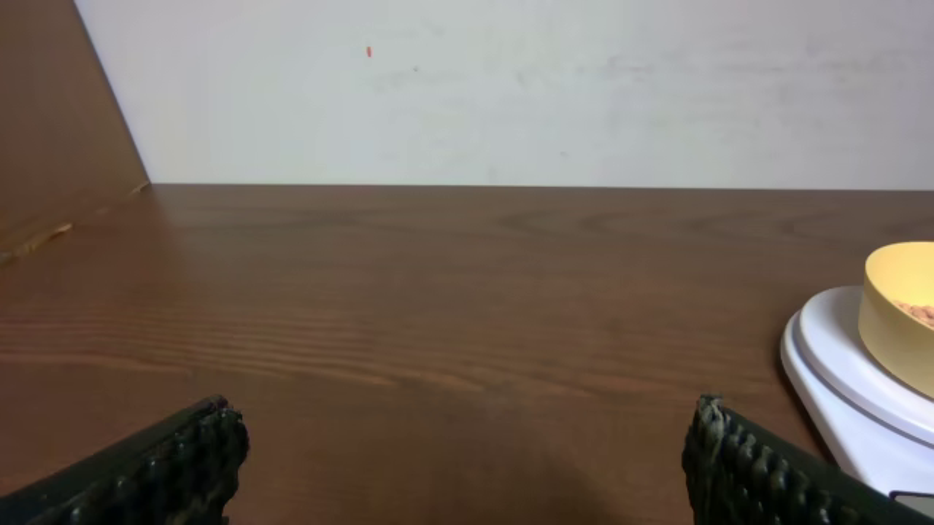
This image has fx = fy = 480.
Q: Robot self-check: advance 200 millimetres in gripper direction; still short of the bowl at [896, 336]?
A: No
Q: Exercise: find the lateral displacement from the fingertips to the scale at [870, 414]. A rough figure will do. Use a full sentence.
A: Measured left/right from the fingertips, the scale sits 217 millimetres right.
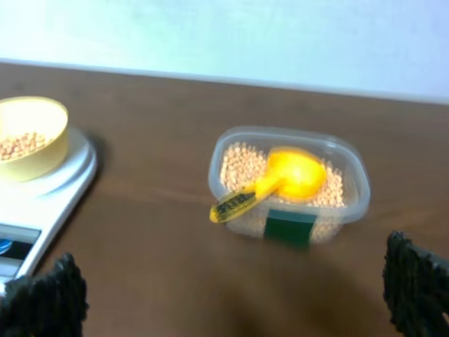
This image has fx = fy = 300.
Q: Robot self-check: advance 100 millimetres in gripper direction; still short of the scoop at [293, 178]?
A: Yes
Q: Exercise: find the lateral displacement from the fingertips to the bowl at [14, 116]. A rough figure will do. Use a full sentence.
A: Measured left/right from the fingertips, the bowl at [14, 116] sits 254 millimetres left.
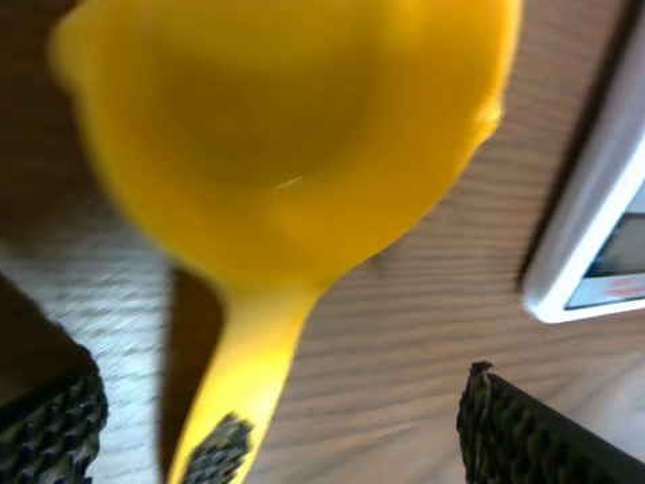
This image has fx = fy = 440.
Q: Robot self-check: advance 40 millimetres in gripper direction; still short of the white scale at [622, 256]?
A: Yes
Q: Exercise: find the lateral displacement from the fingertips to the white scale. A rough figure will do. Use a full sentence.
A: Measured left/right from the fingertips, the white scale sits 117 millimetres right.
